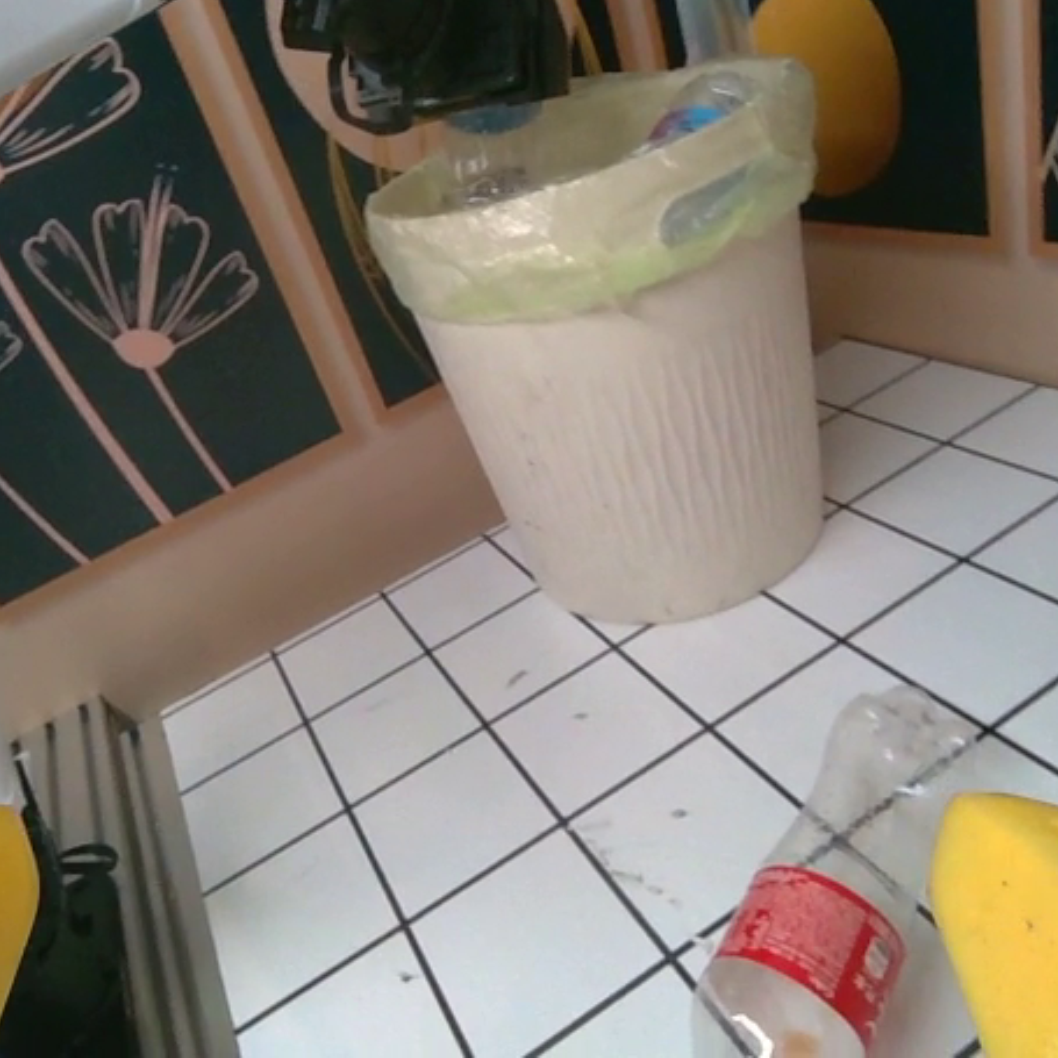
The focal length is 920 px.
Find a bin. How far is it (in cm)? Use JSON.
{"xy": [612, 315], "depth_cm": 48.2}
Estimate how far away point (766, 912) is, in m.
0.357
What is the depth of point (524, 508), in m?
0.607
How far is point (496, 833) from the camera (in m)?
0.513
